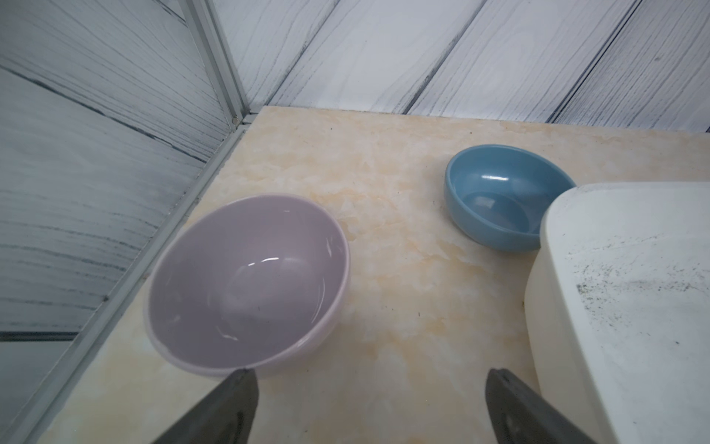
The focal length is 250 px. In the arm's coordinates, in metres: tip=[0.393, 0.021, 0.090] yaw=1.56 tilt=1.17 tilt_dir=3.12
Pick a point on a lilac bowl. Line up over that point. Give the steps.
Lilac bowl: pixel (252, 273)
Spot straight below the gripper: (358, 402)
Gap right in the image ≈ -0.085 m
Gap up in the image ≈ 0.080 m
Image right, in the arm's axes = (cos(yaw), sin(yaw)) = (cos(1.56), sin(1.56)) = (0.011, 1.000)
Image up, in the arm's axes = (-sin(yaw), cos(yaw)) = (-1.000, 0.011)
Move = gap right × image right + gap up × image up = -0.085 × (0.011, 1.000) + 0.080 × (-1.000, 0.011) = (-0.081, -0.084) m
Target = tip + move = (0.393, 0.021) + (-0.081, -0.084) = (0.312, -0.063) m
Length of the move = √((-0.081)² + (-0.084)²) = 0.117 m
Lined up before moving (within 0.02 m)? 0.117 ≥ 0.02, so no
